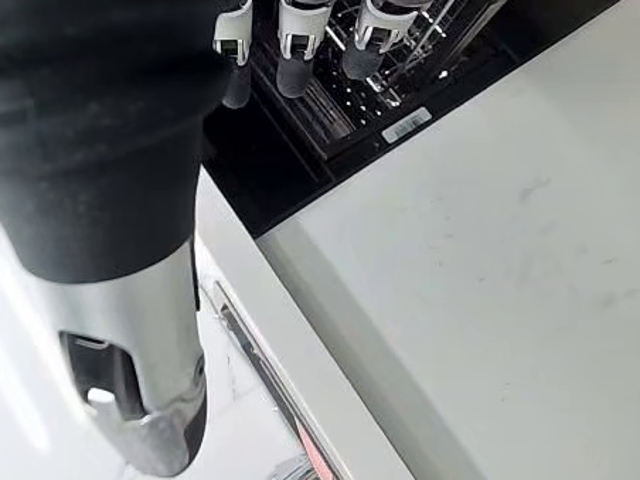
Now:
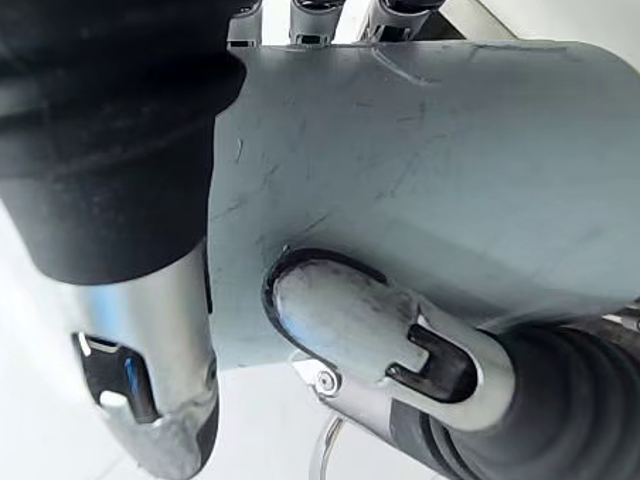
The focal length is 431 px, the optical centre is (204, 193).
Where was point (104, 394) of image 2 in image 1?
on the gripper
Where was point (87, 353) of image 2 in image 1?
on the gripper
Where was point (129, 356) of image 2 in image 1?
on the gripper
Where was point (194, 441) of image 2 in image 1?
on the gripper
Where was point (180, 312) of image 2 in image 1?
on the gripper
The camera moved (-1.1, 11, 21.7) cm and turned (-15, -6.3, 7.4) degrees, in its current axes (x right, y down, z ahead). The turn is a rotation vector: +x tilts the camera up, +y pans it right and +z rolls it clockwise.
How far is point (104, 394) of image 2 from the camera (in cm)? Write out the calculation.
Match in image 1: it moves with the camera, so can't triangulate
Depth ≈ 7.1 cm
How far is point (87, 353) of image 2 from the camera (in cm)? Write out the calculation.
Match in image 1: it moves with the camera, so can't triangulate
Depth ≈ 6.8 cm
